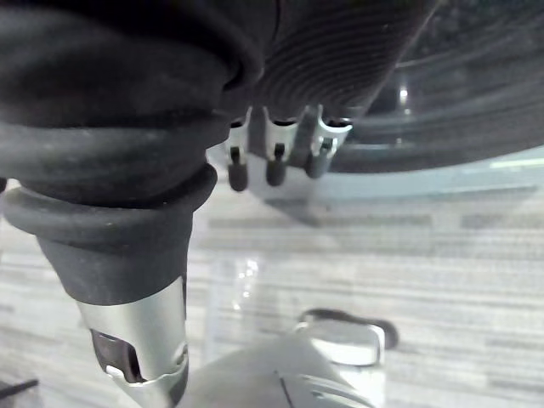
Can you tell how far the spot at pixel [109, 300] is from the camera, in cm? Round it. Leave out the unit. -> 9
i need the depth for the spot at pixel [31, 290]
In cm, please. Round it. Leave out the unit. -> 81
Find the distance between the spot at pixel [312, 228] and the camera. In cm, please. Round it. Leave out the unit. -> 59
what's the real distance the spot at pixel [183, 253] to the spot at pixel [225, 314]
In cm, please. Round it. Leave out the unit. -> 64
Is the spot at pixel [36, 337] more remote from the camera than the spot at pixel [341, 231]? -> Yes
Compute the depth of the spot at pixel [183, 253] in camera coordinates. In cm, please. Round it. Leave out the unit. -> 9
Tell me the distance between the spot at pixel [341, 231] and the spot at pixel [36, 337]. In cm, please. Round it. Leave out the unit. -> 102
